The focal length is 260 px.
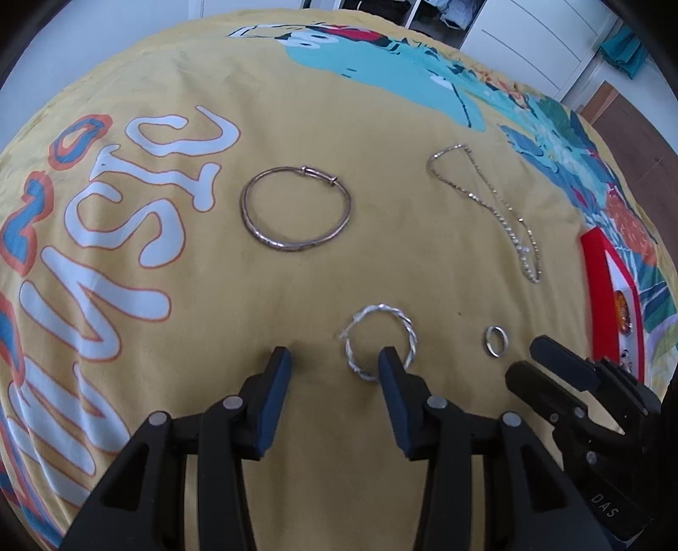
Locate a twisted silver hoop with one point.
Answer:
(379, 341)

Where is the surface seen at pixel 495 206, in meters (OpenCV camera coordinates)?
(0.144, -0.072, 0.195)

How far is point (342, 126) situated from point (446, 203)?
10.7cm

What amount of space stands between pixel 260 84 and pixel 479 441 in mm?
308

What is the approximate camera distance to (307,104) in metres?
0.193

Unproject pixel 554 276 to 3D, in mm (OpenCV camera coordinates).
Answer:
(215, -9, 188)

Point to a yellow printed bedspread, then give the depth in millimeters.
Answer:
[321,276], 134 millimeters

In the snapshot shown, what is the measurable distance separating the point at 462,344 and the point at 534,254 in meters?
0.138

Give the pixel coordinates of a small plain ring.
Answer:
(495, 341)

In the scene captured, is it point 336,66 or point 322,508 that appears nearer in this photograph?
point 322,508

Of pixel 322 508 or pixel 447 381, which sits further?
pixel 447 381

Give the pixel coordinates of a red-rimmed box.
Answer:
(610, 296)

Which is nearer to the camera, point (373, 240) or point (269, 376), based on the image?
point (269, 376)

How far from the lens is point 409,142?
20.0 centimetres

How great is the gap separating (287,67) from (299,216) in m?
0.233

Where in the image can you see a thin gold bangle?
(295, 208)

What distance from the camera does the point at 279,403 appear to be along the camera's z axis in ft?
0.288

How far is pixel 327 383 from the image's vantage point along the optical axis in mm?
111

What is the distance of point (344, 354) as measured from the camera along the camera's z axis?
11.9cm

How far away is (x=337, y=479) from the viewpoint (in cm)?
9.2

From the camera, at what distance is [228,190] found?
0.141m

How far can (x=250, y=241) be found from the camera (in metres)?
0.132
